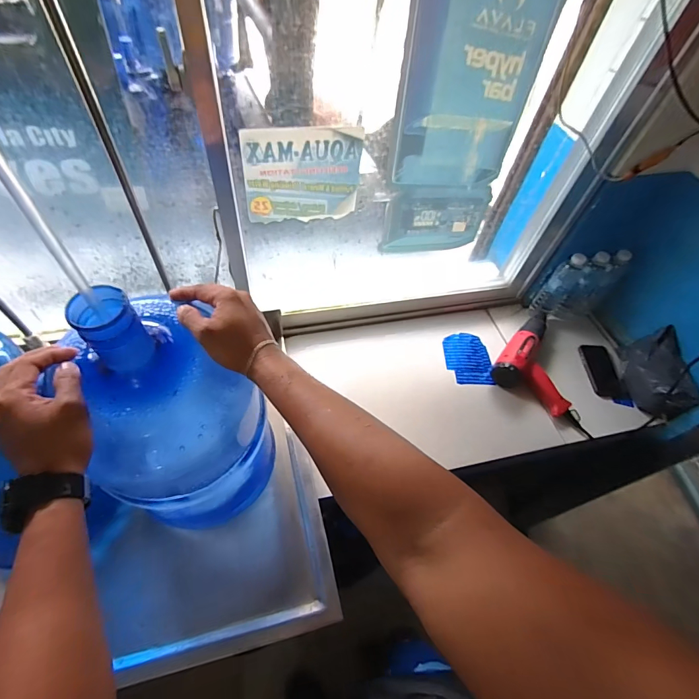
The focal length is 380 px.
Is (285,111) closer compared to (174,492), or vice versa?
(174,492)

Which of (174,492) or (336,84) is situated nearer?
(174,492)

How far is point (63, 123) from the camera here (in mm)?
549

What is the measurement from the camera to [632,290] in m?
1.04

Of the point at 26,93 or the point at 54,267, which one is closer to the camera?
the point at 26,93

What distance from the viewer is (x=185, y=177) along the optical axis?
652mm

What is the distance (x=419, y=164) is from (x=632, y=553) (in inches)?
65.47

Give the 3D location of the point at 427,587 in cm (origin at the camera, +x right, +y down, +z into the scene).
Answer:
(5.3, 16.4, 25.9)

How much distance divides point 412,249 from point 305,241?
0.25m

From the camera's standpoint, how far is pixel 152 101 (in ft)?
1.82

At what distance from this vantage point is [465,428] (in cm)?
93.2

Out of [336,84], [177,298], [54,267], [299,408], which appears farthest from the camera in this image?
[336,84]

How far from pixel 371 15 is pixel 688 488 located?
2210mm

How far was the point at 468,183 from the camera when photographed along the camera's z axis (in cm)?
77.0

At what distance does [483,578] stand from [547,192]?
0.97 m

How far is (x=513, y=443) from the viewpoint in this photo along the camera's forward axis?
0.91m

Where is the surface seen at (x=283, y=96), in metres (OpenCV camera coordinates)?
(-0.098, -0.369, 0.567)

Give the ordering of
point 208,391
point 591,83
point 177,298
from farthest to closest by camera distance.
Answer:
point 591,83, point 208,391, point 177,298

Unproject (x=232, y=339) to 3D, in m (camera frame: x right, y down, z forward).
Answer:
(-0.133, -0.010, 0.423)

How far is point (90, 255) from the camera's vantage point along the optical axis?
0.71 meters

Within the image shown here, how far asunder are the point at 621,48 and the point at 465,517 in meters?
0.93

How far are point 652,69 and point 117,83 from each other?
2.741 feet

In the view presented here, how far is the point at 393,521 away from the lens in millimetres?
284
